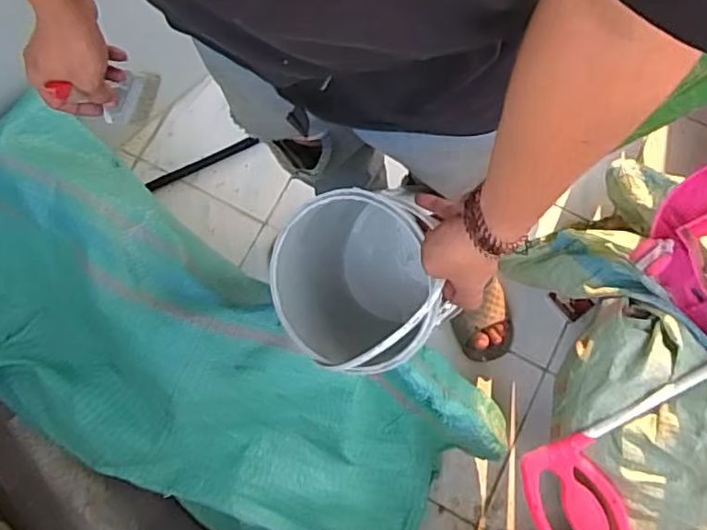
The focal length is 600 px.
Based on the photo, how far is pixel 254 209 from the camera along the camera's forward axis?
1190 millimetres

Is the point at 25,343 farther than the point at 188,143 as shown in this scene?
No

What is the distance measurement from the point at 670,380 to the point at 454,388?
0.312 metres

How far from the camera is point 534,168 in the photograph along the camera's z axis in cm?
34.8

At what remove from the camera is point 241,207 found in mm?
1192

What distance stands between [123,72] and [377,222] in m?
0.350

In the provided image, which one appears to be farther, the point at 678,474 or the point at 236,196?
the point at 236,196

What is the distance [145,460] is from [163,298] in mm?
240

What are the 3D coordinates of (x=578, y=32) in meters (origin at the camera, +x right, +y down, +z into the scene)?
(0.101, -0.104, 0.264)

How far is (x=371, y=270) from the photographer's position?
78.4cm

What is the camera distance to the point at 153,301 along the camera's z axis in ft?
2.642

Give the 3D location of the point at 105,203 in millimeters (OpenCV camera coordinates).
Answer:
(-352, -88, 843)

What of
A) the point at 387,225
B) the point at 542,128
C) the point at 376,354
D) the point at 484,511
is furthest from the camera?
the point at 484,511

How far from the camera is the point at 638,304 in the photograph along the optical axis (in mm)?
949

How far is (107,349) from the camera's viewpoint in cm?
85.7

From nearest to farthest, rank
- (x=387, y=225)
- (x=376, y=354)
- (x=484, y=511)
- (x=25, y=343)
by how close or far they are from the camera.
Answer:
(x=376, y=354) < (x=387, y=225) < (x=25, y=343) < (x=484, y=511)

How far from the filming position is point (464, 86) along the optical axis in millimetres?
438

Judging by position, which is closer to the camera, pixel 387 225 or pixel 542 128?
pixel 542 128

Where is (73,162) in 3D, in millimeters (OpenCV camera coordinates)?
(-416, -154, 877)

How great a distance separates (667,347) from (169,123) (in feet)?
3.245

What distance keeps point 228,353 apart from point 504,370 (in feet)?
1.909

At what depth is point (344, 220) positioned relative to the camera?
0.737 m

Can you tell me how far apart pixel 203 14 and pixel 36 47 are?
0.282 metres
